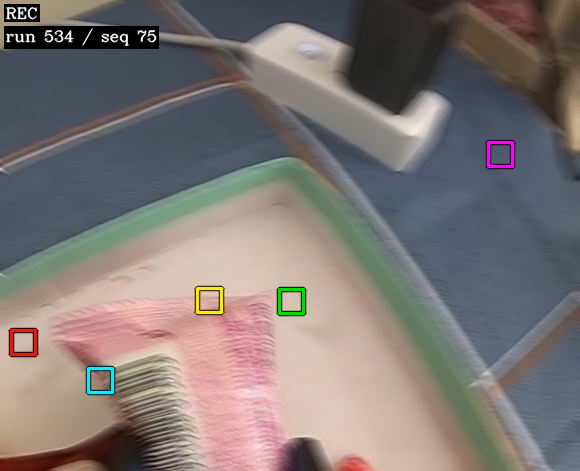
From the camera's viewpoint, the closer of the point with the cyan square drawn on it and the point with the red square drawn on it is the point with the cyan square drawn on it.
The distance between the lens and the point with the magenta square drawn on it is 27.6 cm.
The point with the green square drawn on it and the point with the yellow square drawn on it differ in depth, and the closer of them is the point with the yellow square drawn on it.
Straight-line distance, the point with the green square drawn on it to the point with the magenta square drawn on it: 17.7 cm.
